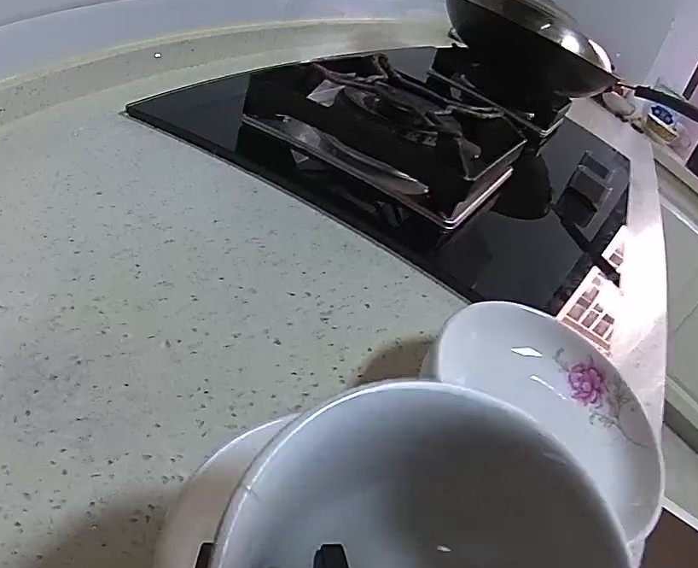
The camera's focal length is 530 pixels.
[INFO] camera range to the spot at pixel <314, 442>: 11.2 cm.
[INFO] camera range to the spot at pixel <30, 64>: 38.7 cm.
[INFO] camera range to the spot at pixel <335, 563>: 9.9 cm.
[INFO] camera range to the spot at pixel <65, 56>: 41.9 cm.
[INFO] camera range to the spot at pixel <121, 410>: 21.5 cm.
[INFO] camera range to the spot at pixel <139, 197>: 33.8 cm.
